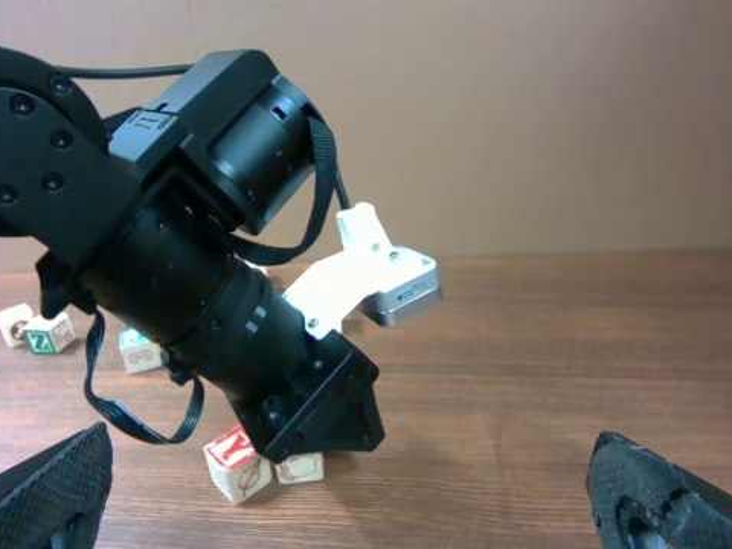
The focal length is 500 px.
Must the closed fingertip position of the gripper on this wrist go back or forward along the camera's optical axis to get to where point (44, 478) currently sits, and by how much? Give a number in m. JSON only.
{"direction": "back", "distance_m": 0.022}

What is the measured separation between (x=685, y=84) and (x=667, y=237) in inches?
7.05

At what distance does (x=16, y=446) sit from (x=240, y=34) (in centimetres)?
45.5

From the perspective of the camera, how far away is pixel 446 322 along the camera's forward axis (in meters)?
0.49

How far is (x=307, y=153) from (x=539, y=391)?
10.84 inches

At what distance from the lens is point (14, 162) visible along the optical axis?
0.489 ft

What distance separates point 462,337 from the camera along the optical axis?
0.47 m

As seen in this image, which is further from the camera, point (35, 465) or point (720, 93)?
point (720, 93)

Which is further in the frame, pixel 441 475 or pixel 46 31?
pixel 46 31

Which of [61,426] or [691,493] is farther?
[61,426]

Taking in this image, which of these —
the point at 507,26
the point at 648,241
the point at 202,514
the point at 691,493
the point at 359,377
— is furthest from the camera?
the point at 648,241

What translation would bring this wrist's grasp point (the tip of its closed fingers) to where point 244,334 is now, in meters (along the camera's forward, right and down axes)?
(0.128, -0.052, -0.007)

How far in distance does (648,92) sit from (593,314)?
0.855ft

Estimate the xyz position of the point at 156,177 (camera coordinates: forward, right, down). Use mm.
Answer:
(194, -84, -39)

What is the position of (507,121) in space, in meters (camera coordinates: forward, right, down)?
(0.570, 0.161, -0.175)

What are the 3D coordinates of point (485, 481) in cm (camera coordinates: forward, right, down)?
(31.8, 7.6, 13.2)

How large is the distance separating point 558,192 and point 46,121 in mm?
562

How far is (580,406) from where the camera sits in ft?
1.23

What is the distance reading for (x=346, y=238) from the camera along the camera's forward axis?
28.3 cm

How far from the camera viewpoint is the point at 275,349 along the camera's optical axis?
0.23 m

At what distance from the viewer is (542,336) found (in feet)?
1.52

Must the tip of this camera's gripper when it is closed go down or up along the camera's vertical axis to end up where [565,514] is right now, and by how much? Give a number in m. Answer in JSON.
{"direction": "down", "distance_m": 0.106}

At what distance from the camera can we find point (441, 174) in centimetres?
60.0

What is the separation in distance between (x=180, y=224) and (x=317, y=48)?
41.3 centimetres

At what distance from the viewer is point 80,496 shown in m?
0.08

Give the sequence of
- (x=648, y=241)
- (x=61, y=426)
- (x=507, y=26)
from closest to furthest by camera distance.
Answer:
(x=61, y=426), (x=507, y=26), (x=648, y=241)

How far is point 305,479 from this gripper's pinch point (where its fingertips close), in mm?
253
